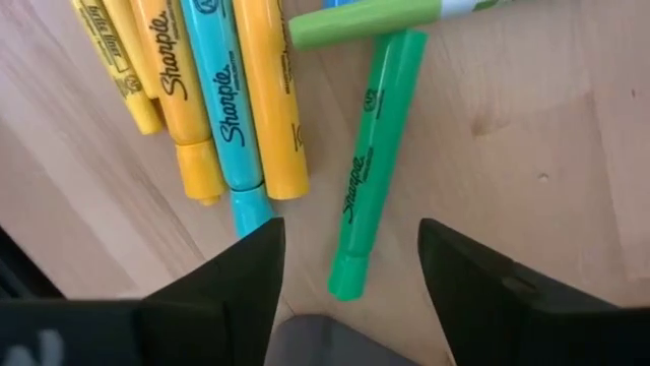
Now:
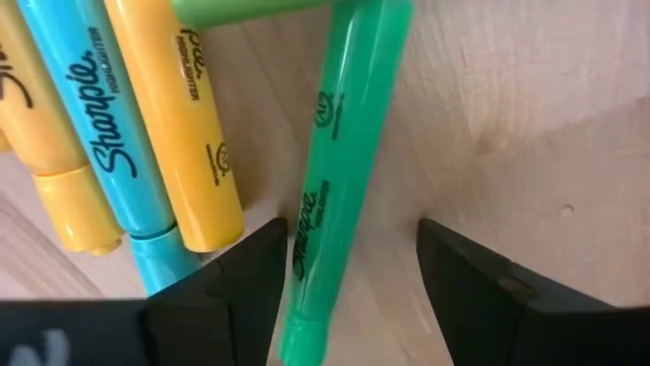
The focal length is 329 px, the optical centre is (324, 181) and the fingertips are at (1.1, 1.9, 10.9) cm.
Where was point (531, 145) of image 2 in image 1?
[513, 127]
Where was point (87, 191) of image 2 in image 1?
[207, 157]
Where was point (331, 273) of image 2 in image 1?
[370, 222]
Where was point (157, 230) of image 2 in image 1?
[251, 185]
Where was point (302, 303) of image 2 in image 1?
[349, 242]
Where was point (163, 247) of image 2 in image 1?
[252, 198]
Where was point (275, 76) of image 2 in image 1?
[334, 80]
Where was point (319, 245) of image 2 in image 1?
[364, 196]
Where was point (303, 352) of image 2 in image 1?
[348, 279]
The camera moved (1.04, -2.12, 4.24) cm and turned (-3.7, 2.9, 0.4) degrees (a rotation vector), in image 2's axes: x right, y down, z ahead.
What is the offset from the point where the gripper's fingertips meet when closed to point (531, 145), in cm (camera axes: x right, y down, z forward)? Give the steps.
Same point in image 1: (513, 127)
Lens distortion: small
Without the rotation = (513, 127) rotated by (3.7, -2.9, -0.4) degrees = (493, 105)
Parallax in y = 105 - 145 = -40 px
Pixels from centre = 105 - 181 = -76 px
Depth = (focal length × move down - pixels from centre × move ahead) / parallax = (329 × (-2.12) - (-76) × 4.24) / (-40) = (-697.48 - (-322.24)) / (-40) = -375.24 / (-40) = 9.4 cm
Right of the camera = (x - centre x) × depth / focal length = (531 - 324) × 9.4 / 329 = 5.9 cm
Down from the camera = (y - centre y) × depth / focal length = (145 - 181) × 9.4 / 329 = -1.0 cm
From the fingertips = (right, down, depth) - fingertips = (5.9, -1.0, 9.4) - (1.1, 1.9, 10.9) = (4.8, -2.9, -1.5) cm
Would the fingertips close on that exact spot? no
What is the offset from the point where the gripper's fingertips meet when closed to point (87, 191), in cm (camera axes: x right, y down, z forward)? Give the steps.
Same point in image 1: (207, 157)
Lens distortion: small
Without the rotation = (207, 157) rotated by (3.7, -2.9, -0.4) degrees = (187, 136)
Parallax in x = 187 - 87 = 100 px
Pixels from centre = 187 - 324 = -137 px
Depth = (focal length × move right - pixels from centre × move ahead) / parallax = (329 × 1.04 - (-137) × 4.24) / 100 = (342.16 - (-580.88)) / 100 = 923.04 / 100 = 9.2 cm
Right of the camera = (x - centre x) × depth / focal length = (87 - 324) × 9.2 / 329 = -6.6 cm
Down from the camera = (y - centre y) × depth / focal length = (191 - 181) × 9.2 / 329 = 0.3 cm
From the fingertips = (right, down, depth) - fingertips = (-6.6, 0.3, 9.2) - (1.1, 1.9, 10.9) = (-7.7, -1.6, -1.7) cm
Would the fingertips close on that exact spot? no
